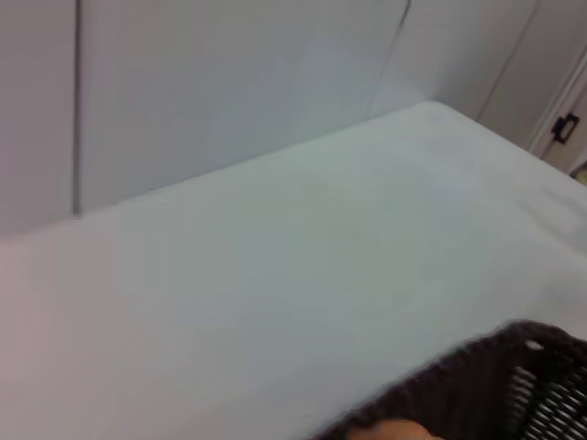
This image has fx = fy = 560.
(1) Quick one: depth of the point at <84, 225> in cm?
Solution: Roughly 51.9 centimetres.
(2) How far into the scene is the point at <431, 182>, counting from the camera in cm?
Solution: Roughly 71.4 centimetres.
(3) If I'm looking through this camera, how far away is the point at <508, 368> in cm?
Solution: Roughly 43.8 centimetres.
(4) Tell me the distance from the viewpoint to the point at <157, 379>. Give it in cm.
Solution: Roughly 42.5 centimetres.
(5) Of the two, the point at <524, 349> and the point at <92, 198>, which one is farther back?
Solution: The point at <92, 198>.
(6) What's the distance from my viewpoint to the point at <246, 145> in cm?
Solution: Roughly 61.5 centimetres.
